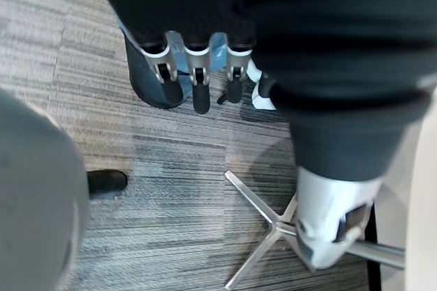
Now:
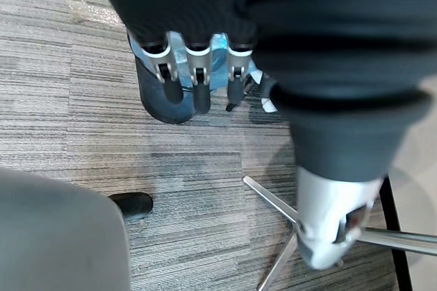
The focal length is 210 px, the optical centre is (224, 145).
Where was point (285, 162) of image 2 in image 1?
[271, 162]
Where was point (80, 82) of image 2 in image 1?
[69, 52]
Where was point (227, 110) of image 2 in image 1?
[218, 102]
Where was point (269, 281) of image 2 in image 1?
[238, 278]
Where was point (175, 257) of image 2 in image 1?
[144, 242]
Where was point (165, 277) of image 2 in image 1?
[131, 261]
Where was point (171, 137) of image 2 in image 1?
[156, 122]
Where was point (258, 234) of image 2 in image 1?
[233, 230]
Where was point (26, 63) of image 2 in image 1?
[16, 25]
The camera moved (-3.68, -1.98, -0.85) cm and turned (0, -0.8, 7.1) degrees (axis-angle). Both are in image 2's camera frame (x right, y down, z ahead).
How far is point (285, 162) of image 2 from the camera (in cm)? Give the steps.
In image 1: (271, 162)
Lens distortion: small
Corrected for the turn = (271, 162) rotated by (0, 0.8, -7.1) degrees = (276, 156)
Disparity in x = 276 - 285 = -9 px, too small to triangulate
Depth: about 73.6 cm
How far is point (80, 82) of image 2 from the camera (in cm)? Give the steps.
In image 1: (69, 52)
Lens distortion: small
Corrected for the turn = (69, 52) rotated by (0, 0.8, -7.1) degrees = (63, 72)
Disparity in x = 63 - 80 = -17 px
Pixels from centre = 63 - 224 = -161 px
Depth = (focal length * move right - pixels from centre * move ahead) / disparity = (210 * (-3.68) - (-161) * (-0.85)) / (-17) = (-772.8 - 136.85) / (-17) = -909.65 / (-17) = 53.5 cm
